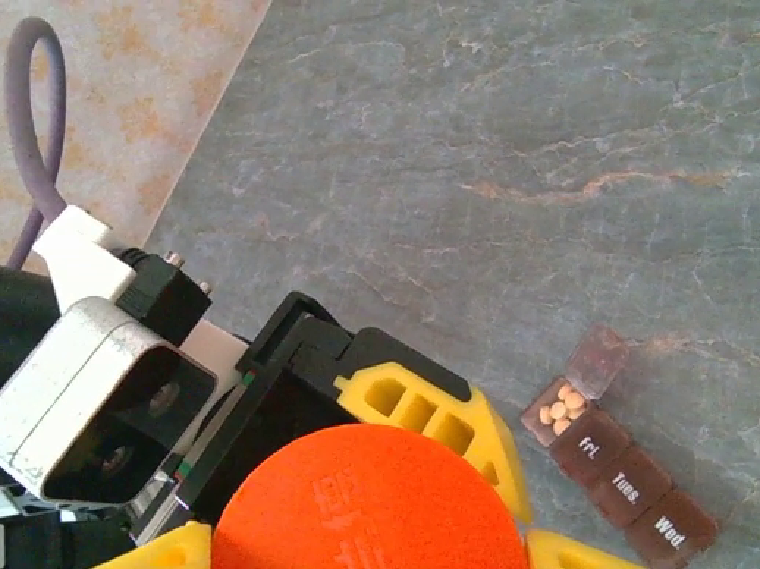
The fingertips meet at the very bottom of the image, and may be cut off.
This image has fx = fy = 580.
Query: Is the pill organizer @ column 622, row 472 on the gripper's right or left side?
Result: right
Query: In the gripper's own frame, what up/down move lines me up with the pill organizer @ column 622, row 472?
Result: down by 12.1 centimetres
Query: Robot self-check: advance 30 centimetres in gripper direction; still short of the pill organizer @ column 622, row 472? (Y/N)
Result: N
